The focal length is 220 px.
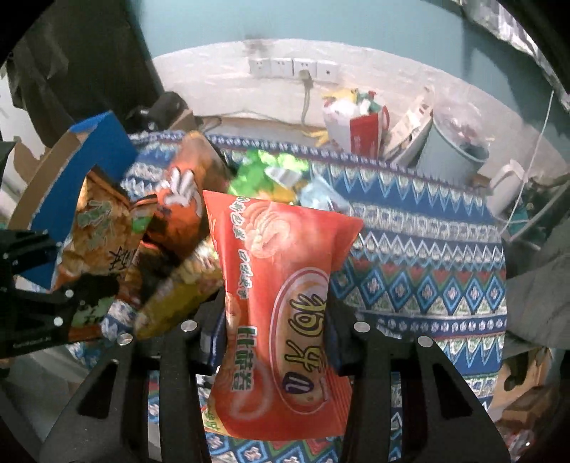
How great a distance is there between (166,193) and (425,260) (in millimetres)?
299

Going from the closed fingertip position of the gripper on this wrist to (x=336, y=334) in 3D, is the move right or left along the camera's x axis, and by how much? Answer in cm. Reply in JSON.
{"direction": "right", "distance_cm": 2.2}

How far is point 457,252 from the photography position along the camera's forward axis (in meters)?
0.210

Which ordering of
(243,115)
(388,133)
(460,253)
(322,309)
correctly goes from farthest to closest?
(243,115) → (388,133) → (460,253) → (322,309)

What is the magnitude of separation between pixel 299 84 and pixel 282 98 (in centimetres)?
10.3

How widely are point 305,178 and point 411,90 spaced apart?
68.4cm

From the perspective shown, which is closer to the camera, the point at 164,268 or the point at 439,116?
the point at 164,268

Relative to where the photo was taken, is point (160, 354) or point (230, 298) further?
point (230, 298)

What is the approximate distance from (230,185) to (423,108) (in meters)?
0.700

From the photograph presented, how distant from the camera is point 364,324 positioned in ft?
0.253

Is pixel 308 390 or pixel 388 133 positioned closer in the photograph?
pixel 308 390

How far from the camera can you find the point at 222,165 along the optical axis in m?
0.245

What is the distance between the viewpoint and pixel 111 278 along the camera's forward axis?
0.133 metres

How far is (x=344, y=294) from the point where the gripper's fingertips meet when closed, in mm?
122

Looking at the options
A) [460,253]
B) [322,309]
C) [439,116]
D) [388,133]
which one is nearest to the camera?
[322,309]

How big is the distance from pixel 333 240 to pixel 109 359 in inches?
4.06

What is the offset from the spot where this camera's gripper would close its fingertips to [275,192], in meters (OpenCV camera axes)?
(-0.001, -0.069, 0.059)

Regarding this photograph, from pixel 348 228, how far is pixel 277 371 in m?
0.072

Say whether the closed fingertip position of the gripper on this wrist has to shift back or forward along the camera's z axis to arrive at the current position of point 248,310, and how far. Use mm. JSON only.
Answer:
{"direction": "back", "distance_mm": 41}

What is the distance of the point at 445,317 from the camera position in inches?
7.16

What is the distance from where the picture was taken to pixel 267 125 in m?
0.907

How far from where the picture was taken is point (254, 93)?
2.543 ft

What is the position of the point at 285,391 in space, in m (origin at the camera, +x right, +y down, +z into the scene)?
(0.004, 0.069, 0.076)

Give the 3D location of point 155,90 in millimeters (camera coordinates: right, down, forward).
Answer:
(-580, -680, 786)

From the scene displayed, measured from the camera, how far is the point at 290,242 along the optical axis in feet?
0.305

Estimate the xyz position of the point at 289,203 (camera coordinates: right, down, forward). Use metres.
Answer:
(0.011, -0.023, 0.180)

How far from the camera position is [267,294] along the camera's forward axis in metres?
0.089
